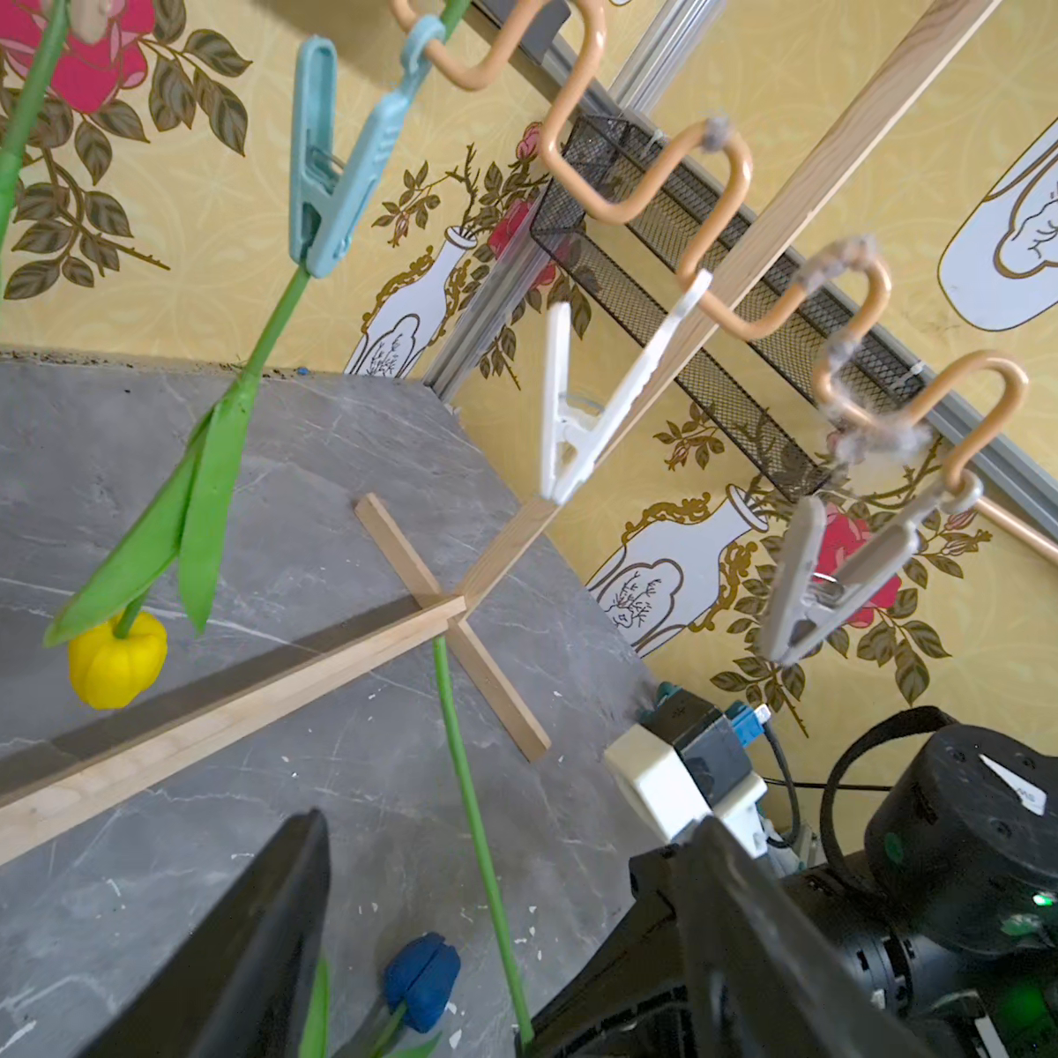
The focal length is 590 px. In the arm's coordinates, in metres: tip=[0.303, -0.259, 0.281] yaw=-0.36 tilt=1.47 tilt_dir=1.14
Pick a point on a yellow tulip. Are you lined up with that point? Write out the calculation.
Yellow tulip: at (115, 666)
Where the gripper would land if lowered vertically: below the picture
Error right in the picture ≈ -0.074 m
Error up in the picture ≈ 0.118 m
Picture right, in the arm's axes = (cos(yaw), sin(yaw)) = (cos(-0.36), sin(-0.36)) = (0.936, -0.352)
Picture up, in the arm's axes = (-sin(yaw), cos(yaw)) = (0.352, 0.936)
Move = error right · picture right + error up · picture up = -0.074 · (0.936, -0.352) + 0.118 · (0.352, 0.936) = (-0.028, 0.136) m
Goal = tip + move = (0.303, -0.259) + (-0.028, 0.136) = (0.275, -0.123) m
Distance to move = √((-0.028)² + 0.136²) = 0.139 m
Lined up (within 0.02 m)? 0.139 ≥ 0.02, so no
